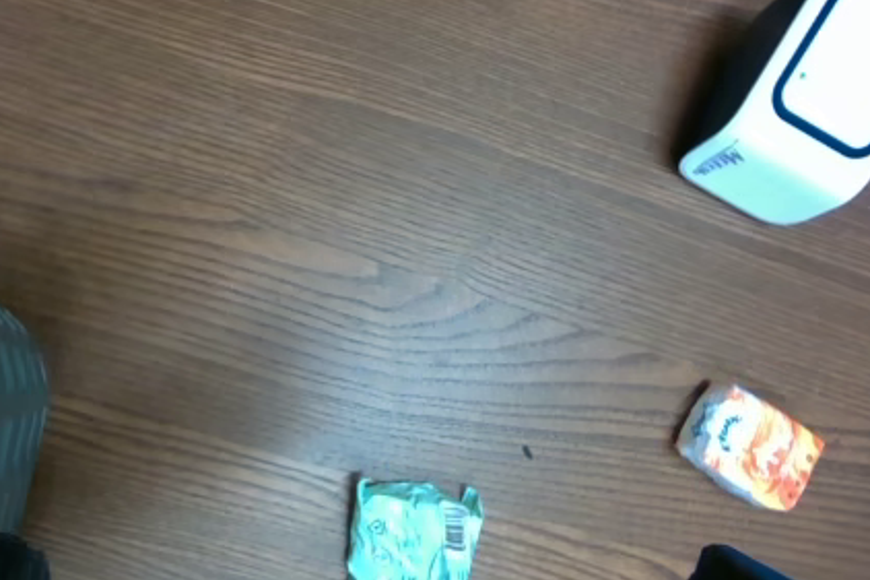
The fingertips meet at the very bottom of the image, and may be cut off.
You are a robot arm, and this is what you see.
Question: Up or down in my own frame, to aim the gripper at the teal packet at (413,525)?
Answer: Down.

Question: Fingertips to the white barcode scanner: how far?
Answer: 16.3 in.

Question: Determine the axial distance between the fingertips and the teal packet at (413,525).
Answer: 8.5 in.

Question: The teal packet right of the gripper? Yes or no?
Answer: Yes.

